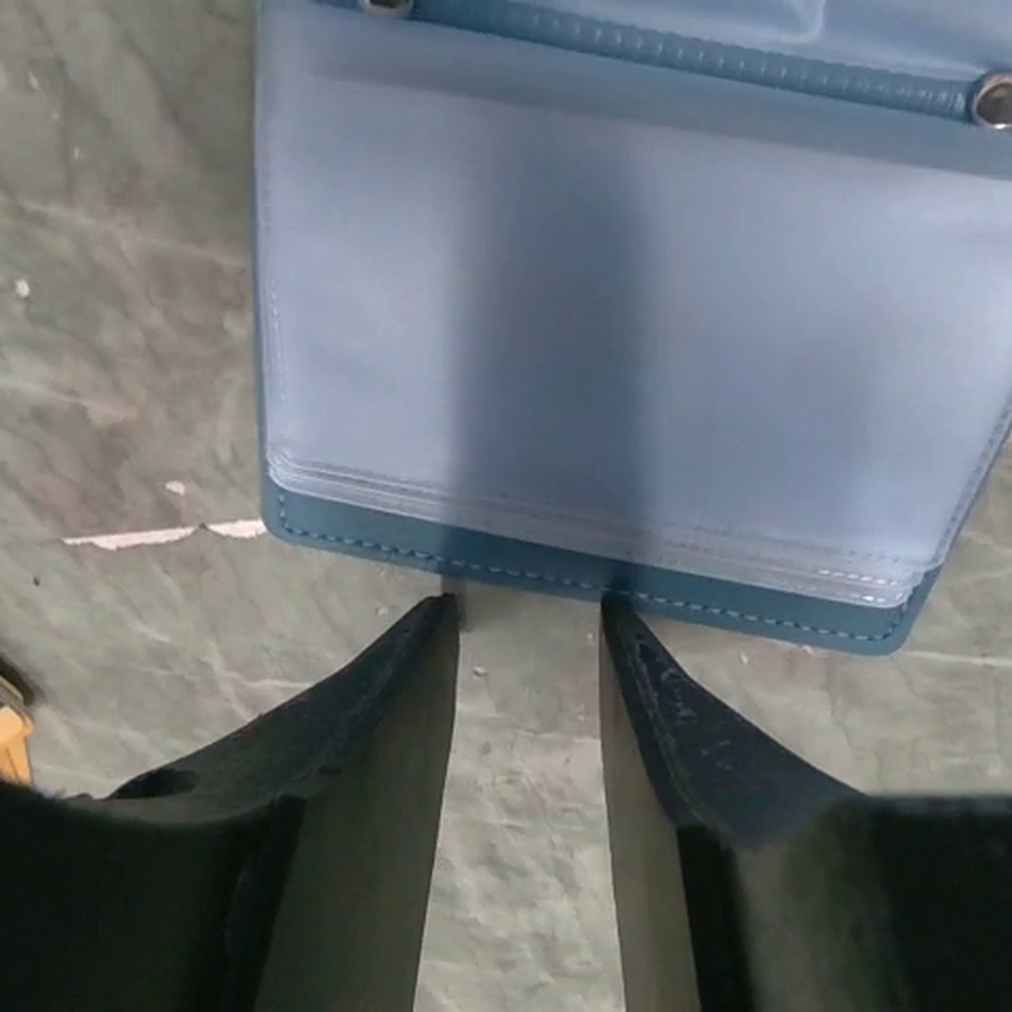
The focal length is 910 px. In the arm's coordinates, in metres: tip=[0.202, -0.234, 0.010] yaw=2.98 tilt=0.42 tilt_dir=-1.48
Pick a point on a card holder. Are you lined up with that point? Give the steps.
Card holder: at (663, 289)
Spot straight below the gripper: (530, 606)
Error right in the picture ~ 0.019 m
Error up in the picture ~ 0.057 m
Picture right, in the arm's axes = (cos(yaw), sin(yaw)) = (cos(2.98), sin(2.98)) = (-0.987, 0.161)
Picture up, in the arm's axes = (-sin(yaw), cos(yaw)) = (-0.161, -0.987)
Move = error right * picture right + error up * picture up = 0.019 * (-0.987, 0.161) + 0.057 * (-0.161, -0.987) = (-0.028, -0.053) m
New position = tip + move = (0.202, -0.234) + (-0.028, -0.053) = (0.174, -0.287) m
Distance to move = sqrt((-0.028)**2 + (-0.053)**2) = 0.060 m
Lined up (within 0.02 m)? 0.060 >= 0.02, so no
